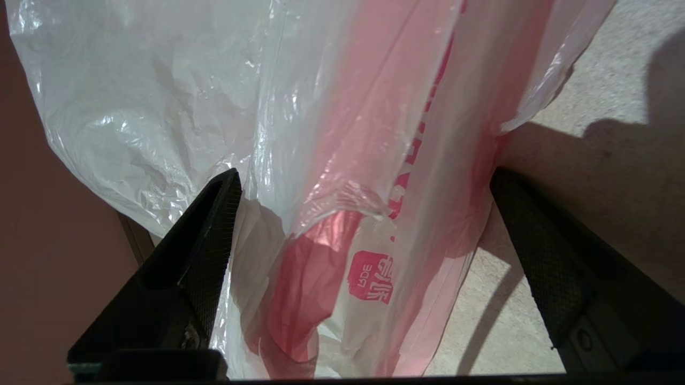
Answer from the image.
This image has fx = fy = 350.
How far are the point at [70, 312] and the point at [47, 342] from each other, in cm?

5.9 cm

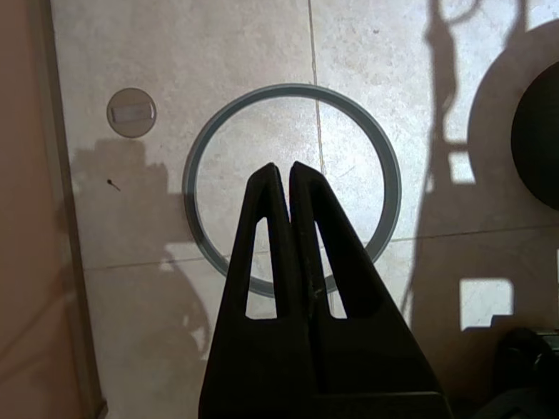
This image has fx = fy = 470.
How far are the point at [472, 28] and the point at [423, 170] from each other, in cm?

17.8 cm

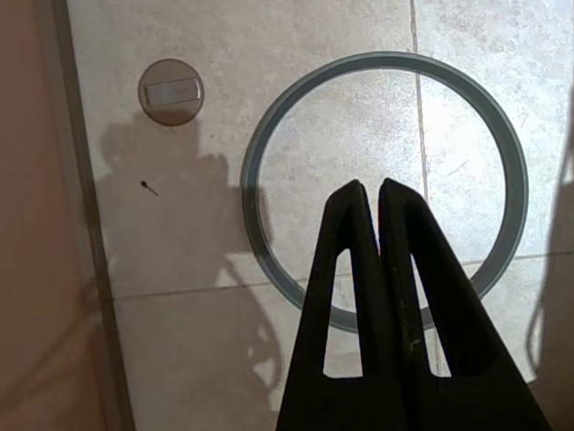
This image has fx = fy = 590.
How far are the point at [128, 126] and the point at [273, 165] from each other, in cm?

13.5 cm

